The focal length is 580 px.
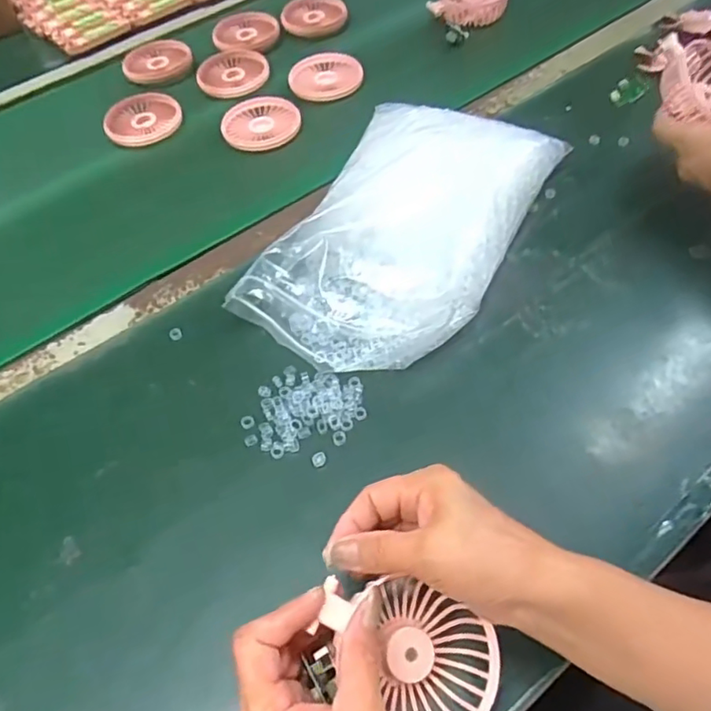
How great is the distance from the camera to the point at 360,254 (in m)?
0.499

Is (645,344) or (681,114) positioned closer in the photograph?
(645,344)

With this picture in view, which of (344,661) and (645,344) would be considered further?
(645,344)

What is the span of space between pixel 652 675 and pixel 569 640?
4.4 centimetres

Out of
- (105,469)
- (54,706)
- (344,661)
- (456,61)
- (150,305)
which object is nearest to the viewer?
(344,661)

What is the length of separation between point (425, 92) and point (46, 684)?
0.706 metres

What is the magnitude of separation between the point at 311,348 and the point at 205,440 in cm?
10.8

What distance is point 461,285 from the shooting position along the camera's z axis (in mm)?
470

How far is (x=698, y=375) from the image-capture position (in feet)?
1.446

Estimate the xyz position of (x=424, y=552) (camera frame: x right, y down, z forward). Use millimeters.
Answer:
(34, 97, 285)

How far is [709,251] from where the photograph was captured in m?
0.515

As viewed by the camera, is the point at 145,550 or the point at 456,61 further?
the point at 456,61

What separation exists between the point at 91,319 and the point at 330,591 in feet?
1.117

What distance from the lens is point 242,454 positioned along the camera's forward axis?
1.387 feet

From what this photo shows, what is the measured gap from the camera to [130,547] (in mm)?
392

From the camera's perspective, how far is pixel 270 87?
2.405ft

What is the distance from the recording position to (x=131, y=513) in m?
0.406

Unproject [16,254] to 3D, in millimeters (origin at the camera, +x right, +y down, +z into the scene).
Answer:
(-347, -103, 591)

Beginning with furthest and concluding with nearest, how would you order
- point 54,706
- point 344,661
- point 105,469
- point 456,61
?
point 456,61, point 105,469, point 54,706, point 344,661

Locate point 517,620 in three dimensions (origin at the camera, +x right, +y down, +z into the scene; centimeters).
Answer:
(8.2, 13.5, 29.3)

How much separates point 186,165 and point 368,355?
0.358 metres

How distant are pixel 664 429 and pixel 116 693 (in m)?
0.397

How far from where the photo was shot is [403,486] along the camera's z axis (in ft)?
1.052
